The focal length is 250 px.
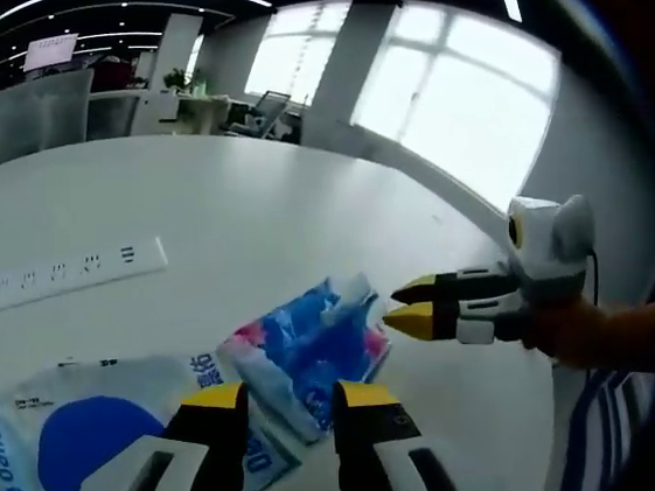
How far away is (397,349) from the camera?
0.744 feet

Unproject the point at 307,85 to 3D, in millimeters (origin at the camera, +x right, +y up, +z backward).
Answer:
(-205, 2097, -2741)

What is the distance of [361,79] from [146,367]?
9.367ft

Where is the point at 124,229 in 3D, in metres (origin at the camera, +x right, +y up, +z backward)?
(-0.243, 0.026, -0.225)

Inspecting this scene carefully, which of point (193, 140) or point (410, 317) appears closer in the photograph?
point (410, 317)

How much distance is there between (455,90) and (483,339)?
7.490 ft

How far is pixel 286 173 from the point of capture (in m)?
0.504

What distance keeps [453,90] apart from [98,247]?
2.409 m

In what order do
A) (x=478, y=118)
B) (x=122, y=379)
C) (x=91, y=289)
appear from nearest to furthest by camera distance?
1. (x=122, y=379)
2. (x=91, y=289)
3. (x=478, y=118)

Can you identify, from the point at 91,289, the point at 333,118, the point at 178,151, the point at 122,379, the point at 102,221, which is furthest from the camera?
the point at 333,118

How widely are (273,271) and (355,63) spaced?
283.7cm

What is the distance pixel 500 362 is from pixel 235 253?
1.268 feet

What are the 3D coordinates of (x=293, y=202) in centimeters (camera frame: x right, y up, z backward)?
(-5.5, 7.1, -40.1)

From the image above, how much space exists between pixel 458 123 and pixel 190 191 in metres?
2.153

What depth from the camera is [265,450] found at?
11.1 cm

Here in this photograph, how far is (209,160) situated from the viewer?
45.1 cm

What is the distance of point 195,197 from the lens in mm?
323

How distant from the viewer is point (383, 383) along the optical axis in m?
0.189

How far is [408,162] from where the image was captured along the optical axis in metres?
2.137

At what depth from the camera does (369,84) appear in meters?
2.210

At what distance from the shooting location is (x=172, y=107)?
6.532ft

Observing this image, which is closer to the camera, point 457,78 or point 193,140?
point 193,140

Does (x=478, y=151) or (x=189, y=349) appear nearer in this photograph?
(x=189, y=349)
